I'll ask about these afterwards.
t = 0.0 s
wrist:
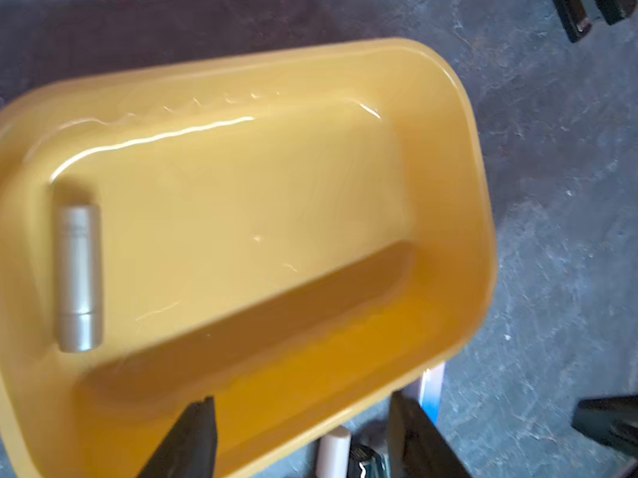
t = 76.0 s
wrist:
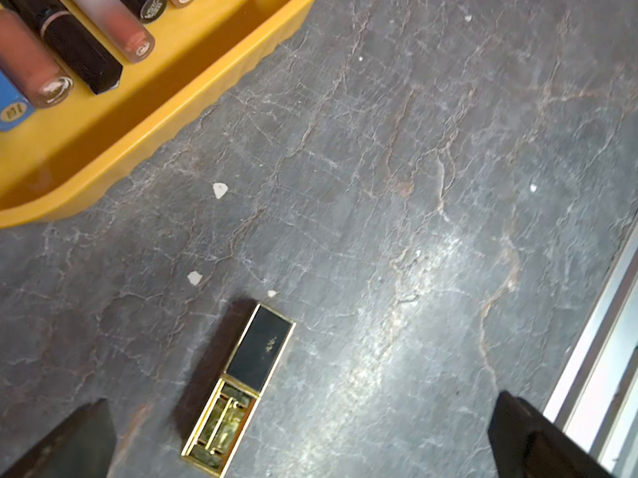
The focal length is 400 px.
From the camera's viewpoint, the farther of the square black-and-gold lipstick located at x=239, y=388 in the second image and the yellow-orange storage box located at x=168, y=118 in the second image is the square black-and-gold lipstick.
